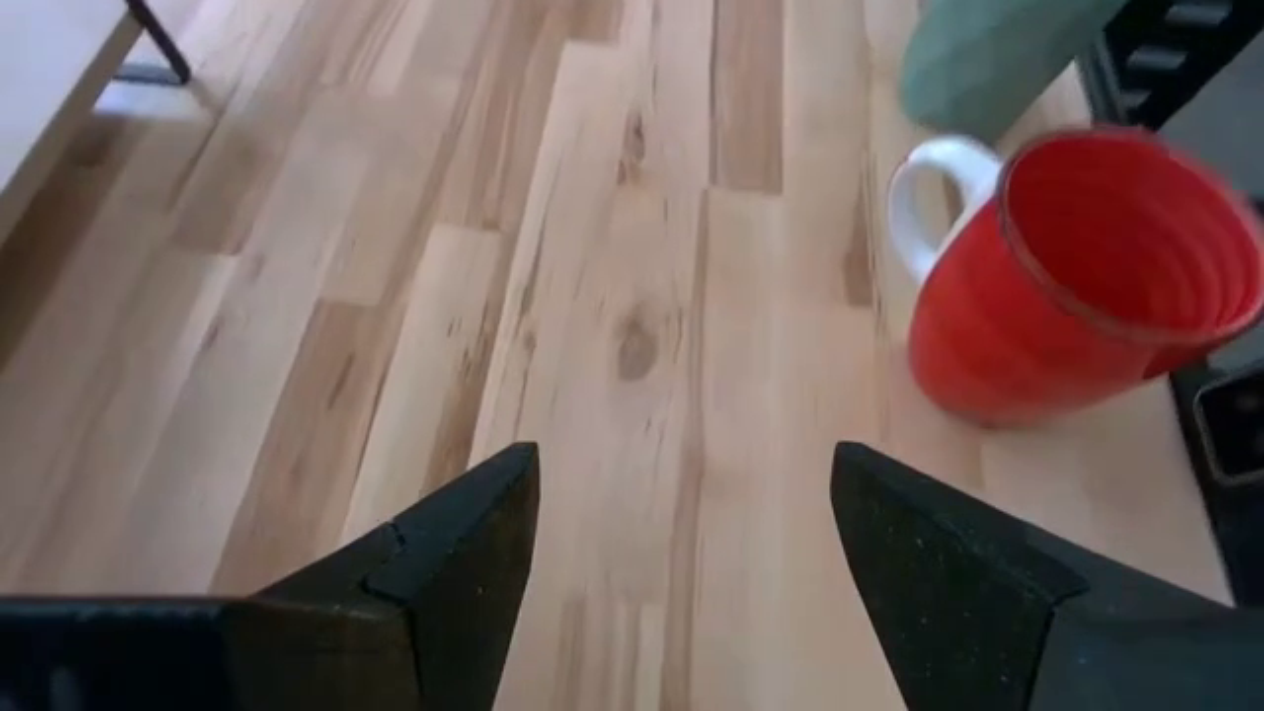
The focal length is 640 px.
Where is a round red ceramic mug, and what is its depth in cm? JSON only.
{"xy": [1091, 275], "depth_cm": 25.8}
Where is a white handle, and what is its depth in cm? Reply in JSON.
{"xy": [950, 155], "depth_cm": 23.9}
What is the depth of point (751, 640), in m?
0.244
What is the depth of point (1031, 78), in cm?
32.1
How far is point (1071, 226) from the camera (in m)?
0.250
